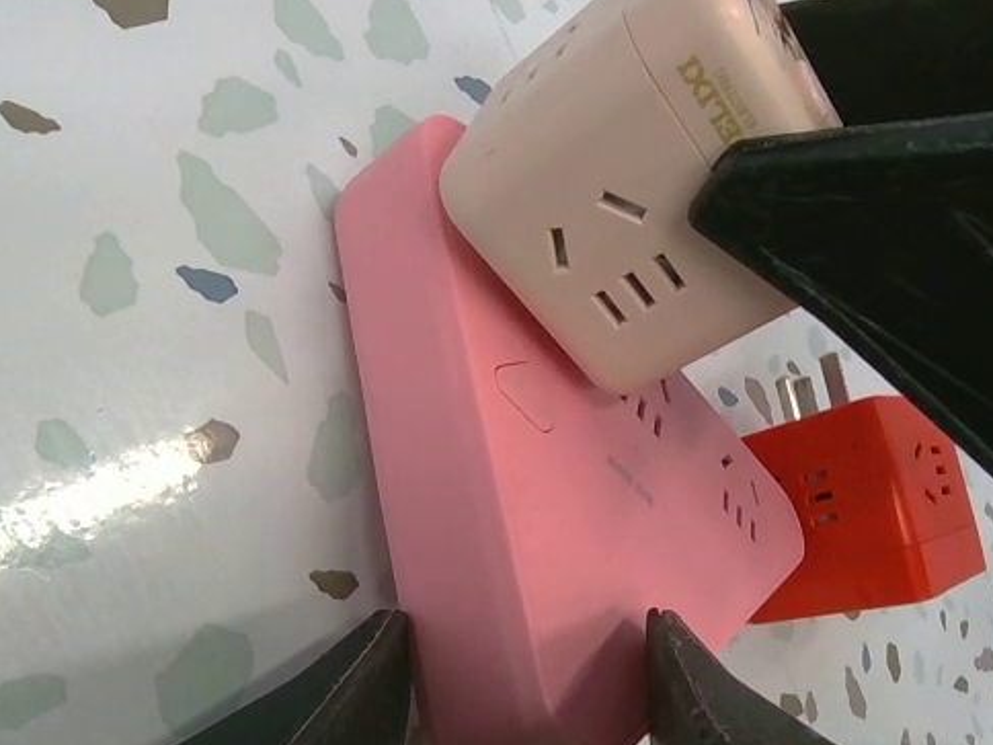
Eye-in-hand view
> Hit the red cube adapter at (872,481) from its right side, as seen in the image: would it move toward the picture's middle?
Yes
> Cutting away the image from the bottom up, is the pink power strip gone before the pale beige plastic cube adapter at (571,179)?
Yes
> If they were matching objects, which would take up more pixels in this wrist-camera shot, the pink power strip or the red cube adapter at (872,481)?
The pink power strip
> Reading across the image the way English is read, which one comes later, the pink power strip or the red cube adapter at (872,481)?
The red cube adapter
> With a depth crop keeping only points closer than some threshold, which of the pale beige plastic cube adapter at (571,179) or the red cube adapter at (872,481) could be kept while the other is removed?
The pale beige plastic cube adapter
